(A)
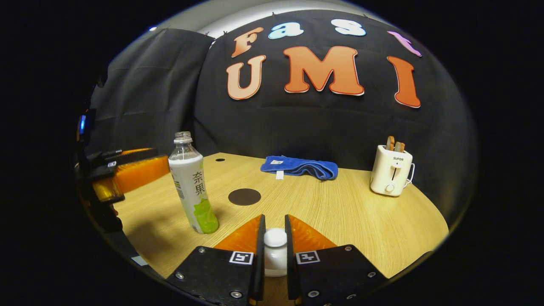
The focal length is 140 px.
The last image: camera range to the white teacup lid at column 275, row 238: 10 centimeters
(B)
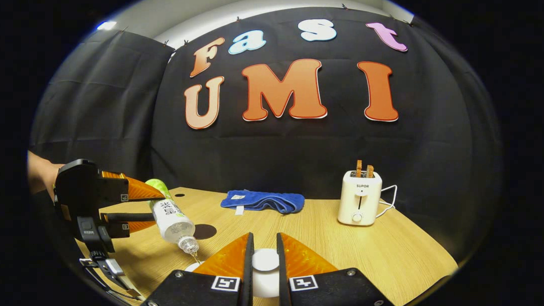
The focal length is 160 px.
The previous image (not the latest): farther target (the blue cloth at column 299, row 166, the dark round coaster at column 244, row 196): the blue cloth
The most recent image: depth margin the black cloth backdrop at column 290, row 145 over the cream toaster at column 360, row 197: 25 centimeters
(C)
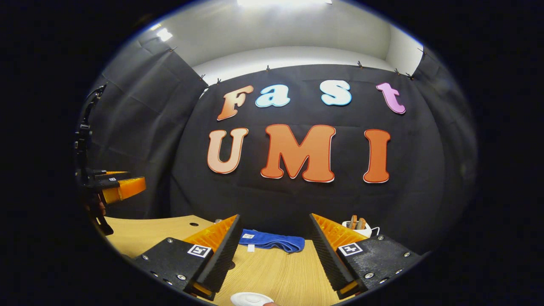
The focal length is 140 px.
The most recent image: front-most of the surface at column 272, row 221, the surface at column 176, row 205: the surface at column 272, row 221
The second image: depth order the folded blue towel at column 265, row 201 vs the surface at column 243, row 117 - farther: the surface at column 243, row 117
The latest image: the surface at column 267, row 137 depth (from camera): 67 centimeters
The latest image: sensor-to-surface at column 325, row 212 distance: 51 centimeters
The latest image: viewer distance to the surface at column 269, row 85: 76 centimeters
